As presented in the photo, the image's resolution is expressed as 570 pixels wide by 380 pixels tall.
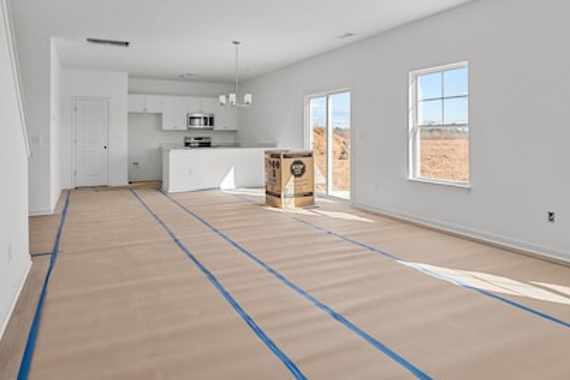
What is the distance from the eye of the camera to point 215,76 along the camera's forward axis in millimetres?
9631

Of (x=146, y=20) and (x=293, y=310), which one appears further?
(x=146, y=20)

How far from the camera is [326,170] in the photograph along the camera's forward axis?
750 centimetres

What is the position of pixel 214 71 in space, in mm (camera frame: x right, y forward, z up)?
(-1642, 8808, 2753)

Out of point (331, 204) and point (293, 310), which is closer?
point (293, 310)

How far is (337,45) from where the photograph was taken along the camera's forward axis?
21.5 feet

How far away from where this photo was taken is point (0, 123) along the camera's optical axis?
2.16 meters

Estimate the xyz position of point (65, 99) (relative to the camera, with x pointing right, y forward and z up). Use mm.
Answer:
(-4658, 7959, 1926)

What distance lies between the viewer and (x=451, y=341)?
7.76 ft

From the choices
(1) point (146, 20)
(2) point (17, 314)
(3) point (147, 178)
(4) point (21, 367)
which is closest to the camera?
(4) point (21, 367)

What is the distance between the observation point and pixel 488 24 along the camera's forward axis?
14.2ft

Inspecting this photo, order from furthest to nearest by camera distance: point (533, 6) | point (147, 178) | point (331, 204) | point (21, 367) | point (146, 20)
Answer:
point (147, 178), point (331, 204), point (146, 20), point (533, 6), point (21, 367)

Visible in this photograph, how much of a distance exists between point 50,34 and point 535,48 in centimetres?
616

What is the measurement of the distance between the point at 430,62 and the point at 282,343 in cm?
415

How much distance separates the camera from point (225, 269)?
3.41 meters

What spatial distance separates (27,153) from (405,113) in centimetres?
449

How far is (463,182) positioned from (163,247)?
3517mm

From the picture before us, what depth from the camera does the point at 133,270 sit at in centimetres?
334

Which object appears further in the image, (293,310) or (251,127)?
(251,127)

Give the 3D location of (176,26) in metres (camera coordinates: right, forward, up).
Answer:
(-1.52, 5.20, 2.28)

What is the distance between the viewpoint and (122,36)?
5645 mm

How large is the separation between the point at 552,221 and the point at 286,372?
3.28m

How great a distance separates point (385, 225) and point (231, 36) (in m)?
3.51
